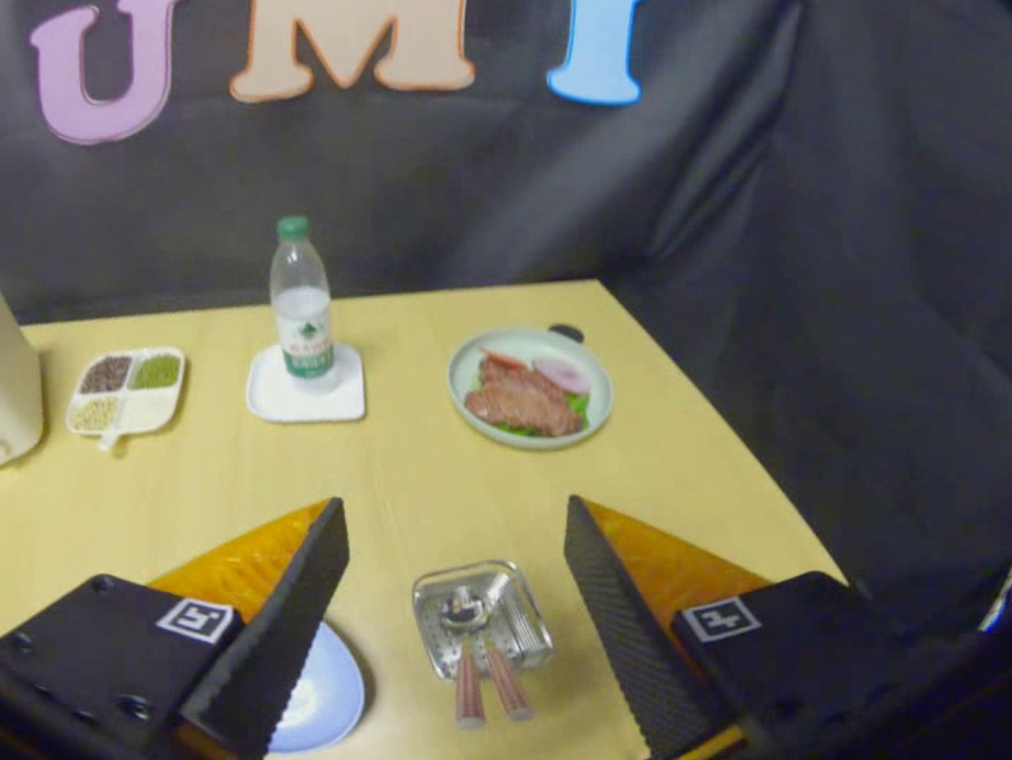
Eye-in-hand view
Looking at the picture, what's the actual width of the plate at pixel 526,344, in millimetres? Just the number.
200
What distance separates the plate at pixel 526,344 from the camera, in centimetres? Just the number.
61.4
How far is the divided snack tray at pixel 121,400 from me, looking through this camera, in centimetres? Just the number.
43.7
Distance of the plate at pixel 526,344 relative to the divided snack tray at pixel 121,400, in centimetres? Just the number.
53.5
